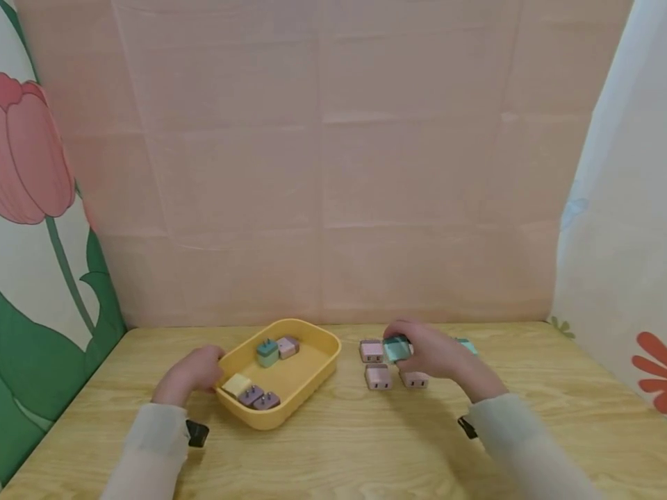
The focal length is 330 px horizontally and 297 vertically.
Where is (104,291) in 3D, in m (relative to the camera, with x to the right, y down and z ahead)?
(-0.512, 0.103, 0.674)

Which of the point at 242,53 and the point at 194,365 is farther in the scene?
the point at 242,53

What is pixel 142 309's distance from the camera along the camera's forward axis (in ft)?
2.449

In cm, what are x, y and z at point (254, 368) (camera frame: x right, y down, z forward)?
(-15.8, 26.3, 64.5)

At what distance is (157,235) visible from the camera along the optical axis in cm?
65.2

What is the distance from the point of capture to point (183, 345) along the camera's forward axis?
2.371 feet

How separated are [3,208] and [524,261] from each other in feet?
3.238

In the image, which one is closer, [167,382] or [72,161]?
[167,382]

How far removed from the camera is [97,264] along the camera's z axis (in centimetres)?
65.5

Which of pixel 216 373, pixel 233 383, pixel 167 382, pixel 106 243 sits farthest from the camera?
pixel 106 243

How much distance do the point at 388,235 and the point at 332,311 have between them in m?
0.243

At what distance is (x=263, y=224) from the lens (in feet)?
2.200

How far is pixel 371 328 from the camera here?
817mm

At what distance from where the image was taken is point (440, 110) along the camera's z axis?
61.7cm

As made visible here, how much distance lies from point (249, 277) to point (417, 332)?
0.383 m

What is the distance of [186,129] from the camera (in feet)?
1.868

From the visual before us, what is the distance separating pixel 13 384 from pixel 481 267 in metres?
0.895

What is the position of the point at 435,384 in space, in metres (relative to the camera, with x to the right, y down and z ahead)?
(0.182, 0.271, 0.630)

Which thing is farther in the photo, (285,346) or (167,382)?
(285,346)

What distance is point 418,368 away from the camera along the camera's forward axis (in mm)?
522

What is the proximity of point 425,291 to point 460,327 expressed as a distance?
12.0cm

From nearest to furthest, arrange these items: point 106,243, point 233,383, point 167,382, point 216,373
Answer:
point 167,382
point 216,373
point 233,383
point 106,243

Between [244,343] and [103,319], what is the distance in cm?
33.2
